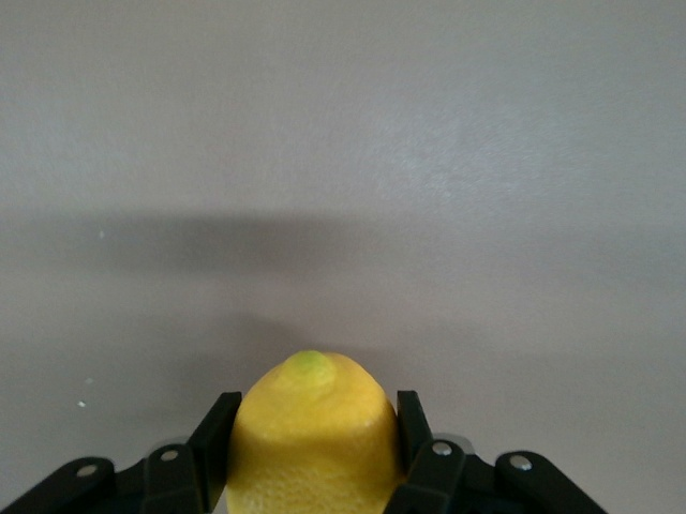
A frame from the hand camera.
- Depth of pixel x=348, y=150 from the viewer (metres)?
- 0.21 metres
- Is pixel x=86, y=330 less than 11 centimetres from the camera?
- no
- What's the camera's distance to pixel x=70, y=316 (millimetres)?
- 224 millimetres
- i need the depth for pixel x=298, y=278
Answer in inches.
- 9 inches
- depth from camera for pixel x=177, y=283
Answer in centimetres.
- 22 centimetres
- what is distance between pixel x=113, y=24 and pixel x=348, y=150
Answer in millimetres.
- 131 millimetres
